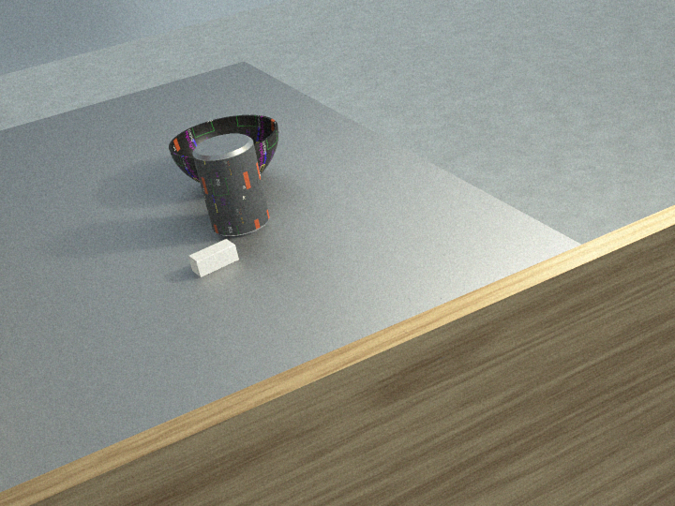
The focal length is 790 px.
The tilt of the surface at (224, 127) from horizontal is 77°.
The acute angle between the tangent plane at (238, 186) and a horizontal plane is 90°.
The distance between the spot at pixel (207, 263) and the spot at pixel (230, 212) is 8.4 centimeters.
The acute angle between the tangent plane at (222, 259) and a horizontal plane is 90°.
